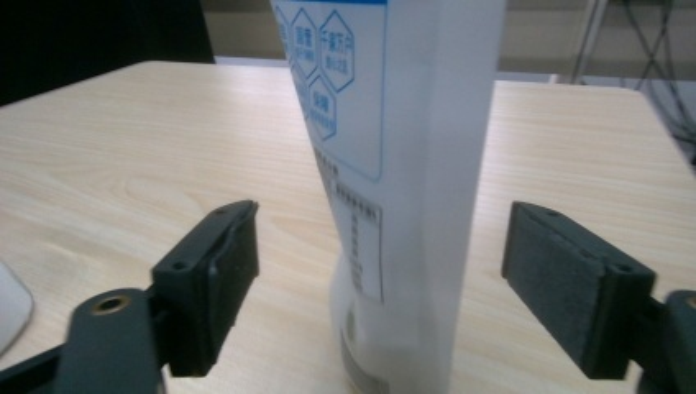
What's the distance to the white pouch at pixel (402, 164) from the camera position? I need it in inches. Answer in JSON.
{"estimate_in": 2.4}
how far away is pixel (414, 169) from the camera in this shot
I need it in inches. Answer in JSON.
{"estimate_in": 2.4}
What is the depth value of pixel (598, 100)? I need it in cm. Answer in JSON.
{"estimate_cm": 37.7}
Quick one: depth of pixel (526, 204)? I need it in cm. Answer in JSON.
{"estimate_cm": 9.3}
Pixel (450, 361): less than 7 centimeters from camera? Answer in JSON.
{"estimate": false}
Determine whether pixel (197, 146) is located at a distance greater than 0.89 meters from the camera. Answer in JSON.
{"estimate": false}
